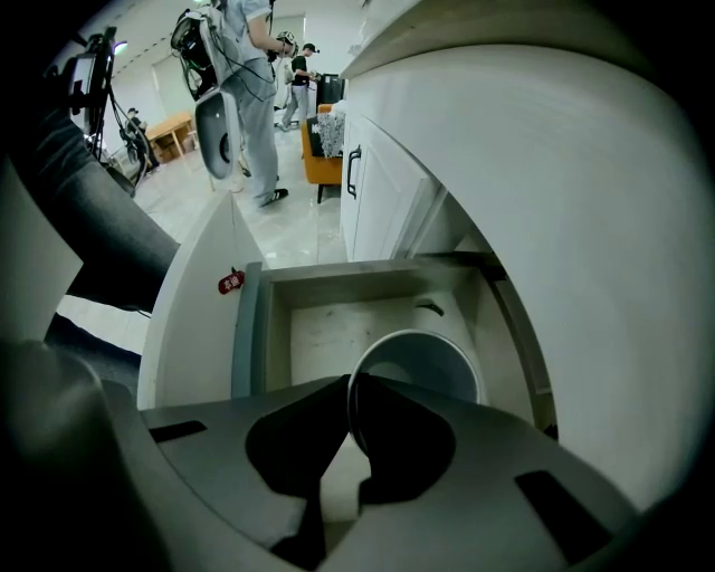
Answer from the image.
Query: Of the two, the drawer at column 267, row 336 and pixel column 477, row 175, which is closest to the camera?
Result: pixel column 477, row 175
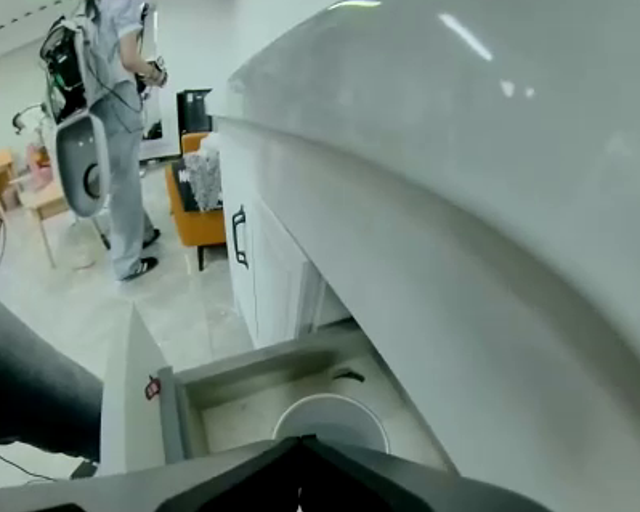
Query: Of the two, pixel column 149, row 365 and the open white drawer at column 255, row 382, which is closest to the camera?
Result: pixel column 149, row 365
